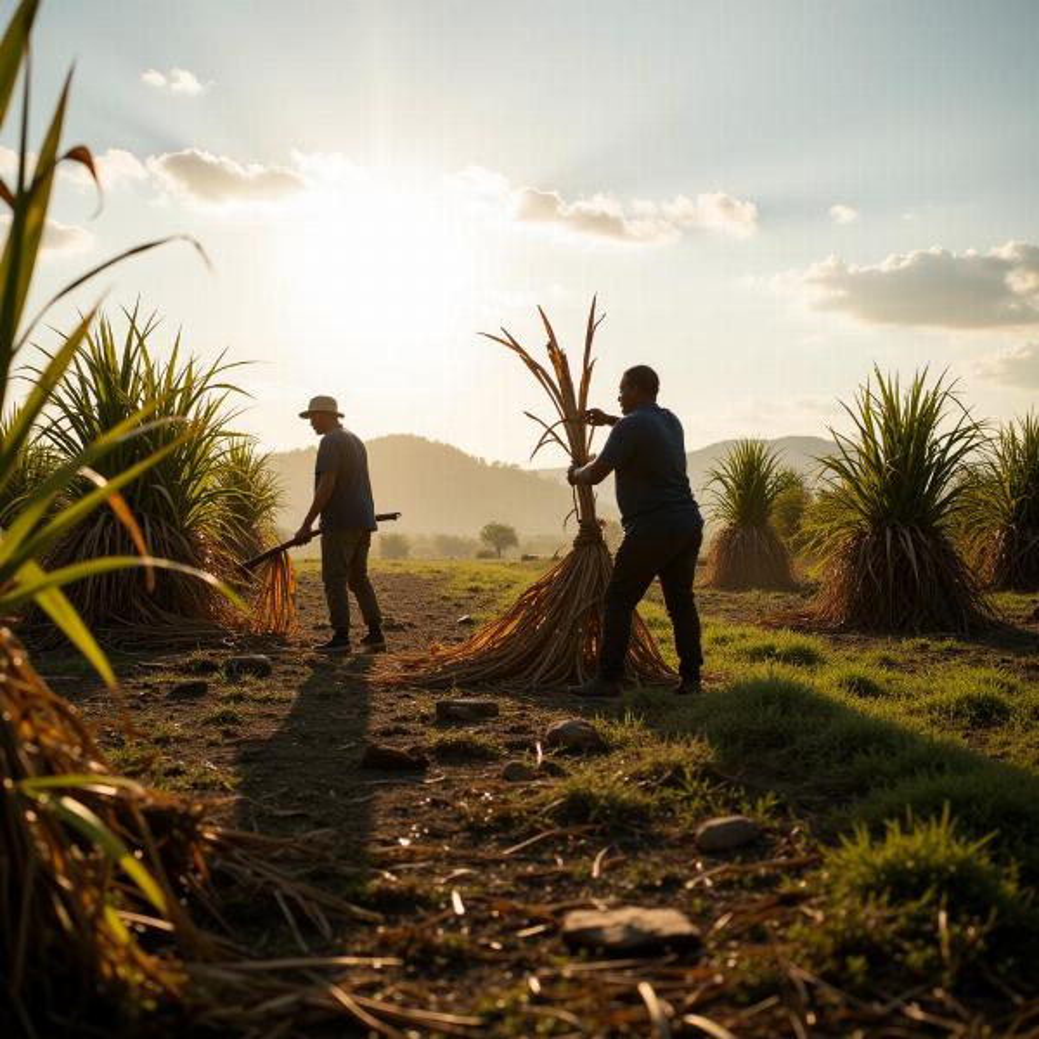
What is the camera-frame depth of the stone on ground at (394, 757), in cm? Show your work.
Edges: (361, 757), (428, 763)
Actual span parallel to the image plane ~ 27.8 cm
Apparent span = sqrt((428 - 361)**2 + (763 - 757)**2) = 67 px
Focal length ~ 990 px
Distance = focal length * actual span / apparent span = 990 * 27.8 / 67 = 410.8 cm
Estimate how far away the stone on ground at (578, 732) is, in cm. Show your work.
Edges: (544, 736), (605, 742)
Actual span parallel to the image plane ~ 26.5 cm
Apparent span = sqrt((605 - 544)**2 + (742 - 736)**2) = 61 px
Distance = focal length * actual span / apparent span = 990 * 26.5 / 61 = 430.1 cm
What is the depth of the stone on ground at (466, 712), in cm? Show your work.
Edges: (434, 711), (499, 710)
Actual span parallel to the image plane ~ 33.5 cm
Apparent span = sqrt((499 - 434)**2 + (711 - 710)**2) = 65 px
Distance = focal length * actual span / apparent span = 990 * 33.5 / 65 = 510.2 cm
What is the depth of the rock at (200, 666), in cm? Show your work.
Edges: (184, 667), (219, 667)
Actual span parallel to the image plane ~ 22.9 cm
Apparent span = 219 - 184 = 35 px
Distance = focal length * actual span / apparent span = 990 * 22.9 / 35 = 647.7 cm
